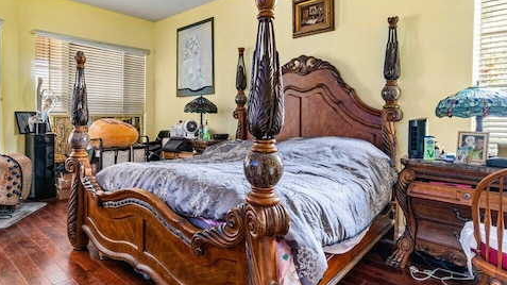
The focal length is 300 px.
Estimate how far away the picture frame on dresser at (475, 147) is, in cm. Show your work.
Endpoints: (474, 131), (474, 163)
True size ≈ 22.3 cm
Size in pixels = 163 - 131 = 32 px
Depth = focal length × true size / size in pixels = 300 × 22.3 / 32 = 209.1 cm
